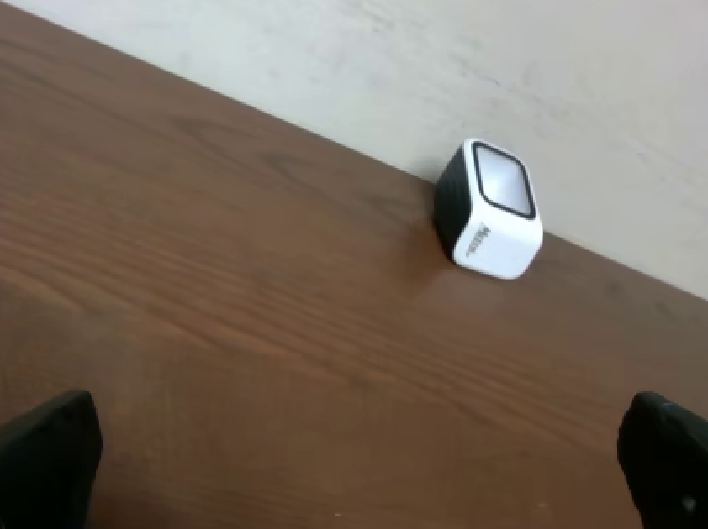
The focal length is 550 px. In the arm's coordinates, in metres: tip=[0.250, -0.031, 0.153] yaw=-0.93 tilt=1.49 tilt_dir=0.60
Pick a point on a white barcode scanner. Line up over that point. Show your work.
White barcode scanner: pixel (486, 220)
Spot straight below the gripper: below the picture
Offset right in the picture ≈ 0.188 m
Offset up in the picture ≈ 0.374 m
Picture right, in the arm's axes = (cos(yaw), sin(yaw)) = (cos(-0.93), sin(-0.93)) = (0.598, -0.802)
Picture up, in the arm's axes = (-sin(yaw), cos(yaw)) = (0.802, 0.598)
Move = offset right × picture right + offset up × picture up = 0.188 × (0.598, -0.802) + 0.374 × (0.802, 0.598) = (0.412, 0.073) m
Goal = tip + move = (0.250, -0.031) + (0.412, 0.073) = (0.662, 0.042) m
Distance to move = √(0.412² + 0.073²) = 0.418 m
Lined up to begin with (within 0.02 m)? 0.418 ≥ 0.02, so no
